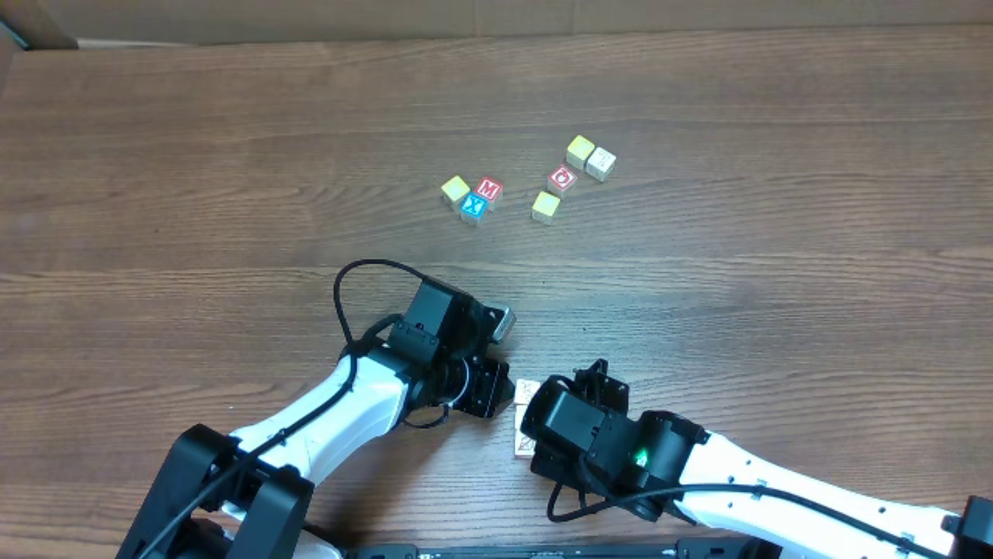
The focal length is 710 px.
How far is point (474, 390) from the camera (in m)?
0.782
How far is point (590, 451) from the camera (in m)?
0.609
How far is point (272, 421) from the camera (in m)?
0.503
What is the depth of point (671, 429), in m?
0.570
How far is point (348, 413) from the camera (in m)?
0.544
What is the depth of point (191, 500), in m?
0.441
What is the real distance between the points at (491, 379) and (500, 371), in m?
0.014
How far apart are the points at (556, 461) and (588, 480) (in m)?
0.049
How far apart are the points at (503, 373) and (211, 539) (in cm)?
38.0
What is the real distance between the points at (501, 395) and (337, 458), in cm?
35.4
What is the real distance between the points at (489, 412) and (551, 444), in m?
0.149
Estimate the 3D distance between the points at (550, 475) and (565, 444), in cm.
10.7
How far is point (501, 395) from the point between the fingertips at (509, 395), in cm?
1.3
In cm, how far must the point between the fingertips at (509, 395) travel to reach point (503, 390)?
1.8
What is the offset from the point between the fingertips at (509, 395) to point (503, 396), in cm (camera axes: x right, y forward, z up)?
-0.8, -1.7, 0.1
